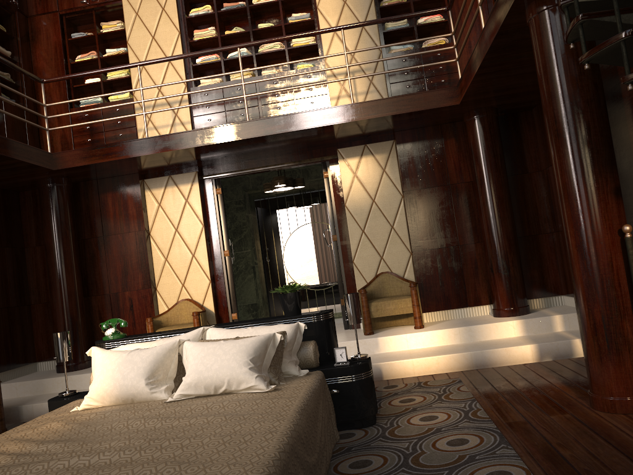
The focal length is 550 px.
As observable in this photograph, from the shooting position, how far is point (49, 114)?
6060 mm

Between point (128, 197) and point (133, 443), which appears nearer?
point (133, 443)

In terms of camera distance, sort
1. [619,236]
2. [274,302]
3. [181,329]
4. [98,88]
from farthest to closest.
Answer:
[274,302], [98,88], [181,329], [619,236]

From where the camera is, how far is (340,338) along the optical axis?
201 inches

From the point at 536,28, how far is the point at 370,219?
9.35ft

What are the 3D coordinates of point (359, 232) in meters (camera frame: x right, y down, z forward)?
(0.44, -0.05, 5.60)

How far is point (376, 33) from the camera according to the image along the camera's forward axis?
567cm

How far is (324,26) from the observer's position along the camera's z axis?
574cm

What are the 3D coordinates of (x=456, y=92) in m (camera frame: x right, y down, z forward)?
(1.23, -1.28, 4.83)

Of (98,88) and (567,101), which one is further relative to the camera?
(98,88)

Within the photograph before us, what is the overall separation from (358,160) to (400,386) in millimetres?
2486

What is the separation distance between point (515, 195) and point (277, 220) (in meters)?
3.38

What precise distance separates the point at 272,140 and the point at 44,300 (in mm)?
3000

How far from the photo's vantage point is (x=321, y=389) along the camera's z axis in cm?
279

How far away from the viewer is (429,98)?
4.85 meters

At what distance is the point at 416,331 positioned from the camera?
4.82 m

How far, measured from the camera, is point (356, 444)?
9.28ft

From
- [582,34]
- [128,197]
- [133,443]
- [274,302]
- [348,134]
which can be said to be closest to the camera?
[133,443]

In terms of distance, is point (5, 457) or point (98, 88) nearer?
point (5, 457)

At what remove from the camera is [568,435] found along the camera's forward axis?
2558 mm

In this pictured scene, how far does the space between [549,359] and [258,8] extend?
15.2 ft

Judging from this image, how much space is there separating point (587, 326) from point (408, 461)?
1205 millimetres

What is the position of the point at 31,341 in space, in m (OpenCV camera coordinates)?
(-2.99, 1.09, 5.75)
